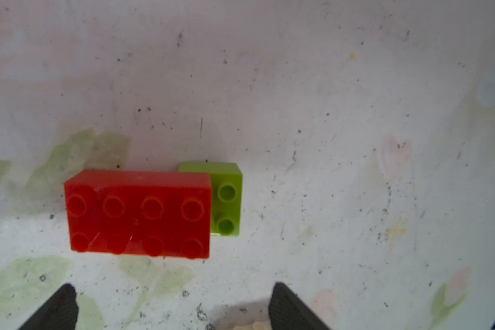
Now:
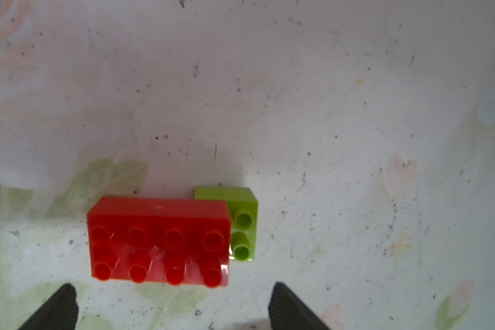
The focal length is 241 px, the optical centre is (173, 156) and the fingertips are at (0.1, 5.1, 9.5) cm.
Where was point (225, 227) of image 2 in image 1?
[205, 197]
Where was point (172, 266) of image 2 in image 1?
[150, 236]
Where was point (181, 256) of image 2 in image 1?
[160, 226]
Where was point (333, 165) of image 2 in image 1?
[324, 144]
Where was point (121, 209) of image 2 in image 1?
[99, 179]
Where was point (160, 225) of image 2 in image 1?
[137, 194]
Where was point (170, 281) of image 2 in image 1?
[150, 252]
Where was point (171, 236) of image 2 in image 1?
[149, 205]
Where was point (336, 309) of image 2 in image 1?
[328, 294]
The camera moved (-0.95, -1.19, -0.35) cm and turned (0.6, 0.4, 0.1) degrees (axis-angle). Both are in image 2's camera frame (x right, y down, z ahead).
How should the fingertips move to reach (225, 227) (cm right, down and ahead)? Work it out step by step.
Same point in image 1: (205, 197)
Lens distortion: small
With the camera's turn undone = (205, 197) rotated by (-0.6, -0.4, -0.1) degrees = (203, 200)
Disparity in y = 200 - 227 = -27 px
Pixels from centre = 200 - 156 = 44 px
Depth = (focal length · move down - pixels from centre · move ahead) / disparity = (241 · (-1.19) - 44 · (-0.35)) / (-27) = (-286.79 - (-15.4)) / (-27) = -271.39 / (-27) = 10.1 cm
Right of the camera ≈ 2.2 cm
Down from the camera ≈ 2.8 cm
Offset = (right, down, depth) - fingertips = (2.2, 2.8, 10.1) - (0.1, 5.1, 9.5) = (2.1, -2.3, 0.6) cm
Between the fingers? no
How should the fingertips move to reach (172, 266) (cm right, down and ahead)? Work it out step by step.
Same point in image 1: (150, 236)
Lens distortion: small, but non-square pixels can throw off triangulation
Estimated depth ≈ 10.9 cm
Right of the camera ≈ 0.0 cm
Down from the camera ≈ 4.6 cm
Offset = (right, down, depth) - fingertips = (0.0, 4.6, 10.9) - (0.1, 5.1, 9.5) = (-0.1, -0.5, 1.4) cm
Between the fingers? maybe
